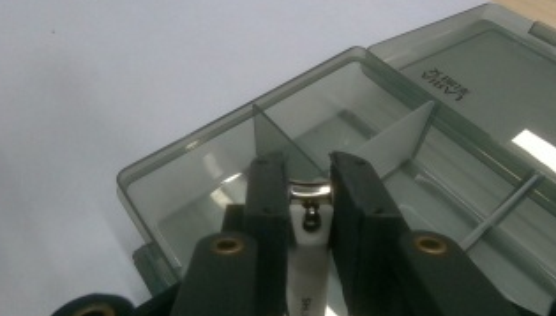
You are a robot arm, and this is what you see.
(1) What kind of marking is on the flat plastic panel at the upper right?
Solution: It has a small patch of dark lettering.
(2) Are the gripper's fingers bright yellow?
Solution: No, they're black or dark grey.
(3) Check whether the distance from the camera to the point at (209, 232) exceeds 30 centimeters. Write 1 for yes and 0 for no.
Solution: 0
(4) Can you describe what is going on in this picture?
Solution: Two dark gripper fingers hold a small white object with a shiny metal end. Beneath it is an open, see-through plastic case split into compartments, resting on a pale surface.
